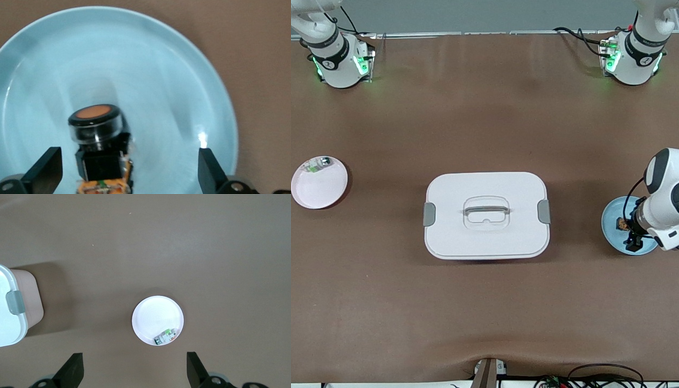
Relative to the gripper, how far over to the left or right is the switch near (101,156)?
Approximately 1.7 centimeters to the left.
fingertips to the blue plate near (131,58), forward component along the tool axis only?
I'd say 0.6 centimeters.
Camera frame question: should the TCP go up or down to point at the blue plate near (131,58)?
Go up.
